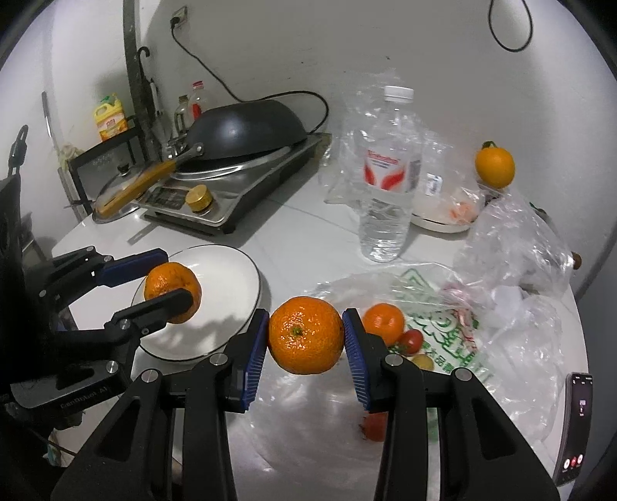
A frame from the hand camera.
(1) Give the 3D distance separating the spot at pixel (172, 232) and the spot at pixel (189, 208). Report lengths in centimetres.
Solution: 10.9 cm
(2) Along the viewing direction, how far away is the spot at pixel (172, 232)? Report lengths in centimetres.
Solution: 41.2 cm
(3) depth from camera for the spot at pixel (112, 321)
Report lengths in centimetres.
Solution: 9.5 cm
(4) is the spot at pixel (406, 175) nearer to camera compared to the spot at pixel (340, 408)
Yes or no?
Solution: no
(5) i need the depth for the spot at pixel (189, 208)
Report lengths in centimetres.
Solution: 34.0 cm
